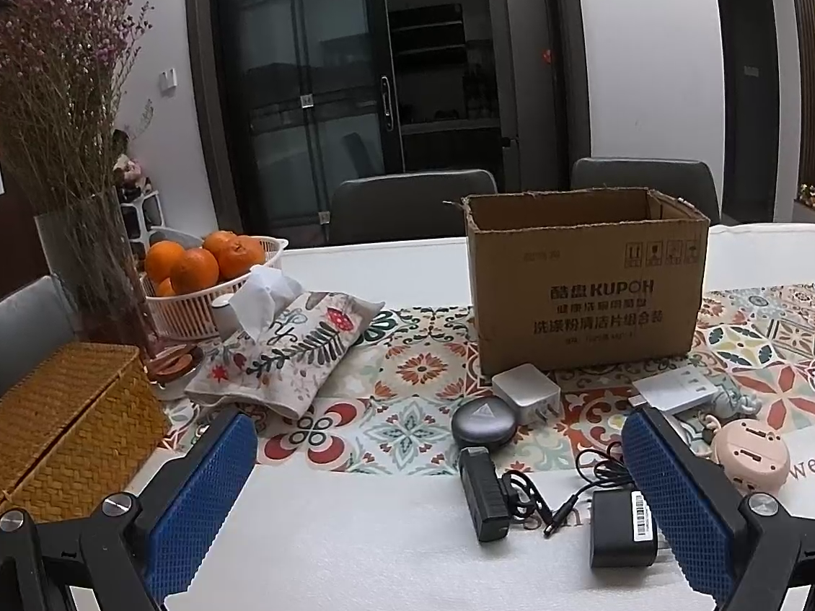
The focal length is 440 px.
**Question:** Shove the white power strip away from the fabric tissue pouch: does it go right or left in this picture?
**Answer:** right

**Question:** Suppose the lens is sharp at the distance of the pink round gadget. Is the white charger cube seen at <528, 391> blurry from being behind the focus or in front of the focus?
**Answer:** behind the focus

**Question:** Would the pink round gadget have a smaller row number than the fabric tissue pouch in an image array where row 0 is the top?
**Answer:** no

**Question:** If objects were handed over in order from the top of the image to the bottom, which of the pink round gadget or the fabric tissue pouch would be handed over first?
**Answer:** the fabric tissue pouch

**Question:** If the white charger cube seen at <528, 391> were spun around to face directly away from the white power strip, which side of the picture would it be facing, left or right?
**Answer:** left

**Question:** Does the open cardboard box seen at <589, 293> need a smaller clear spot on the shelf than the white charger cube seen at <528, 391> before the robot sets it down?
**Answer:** no

